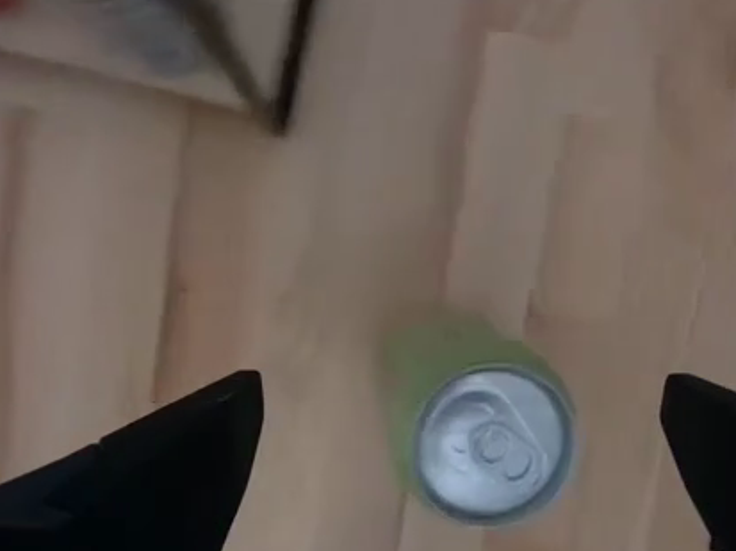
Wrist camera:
Q: What planar move lines the claw up with the green can at x=492, y=441, no forward motion, in millimeters?
A: right 14, then down 47
Q: What's the approach-axis offset to the green can at x=492, y=441 from the fingertips, in millimeters? Digits only.
A: 58
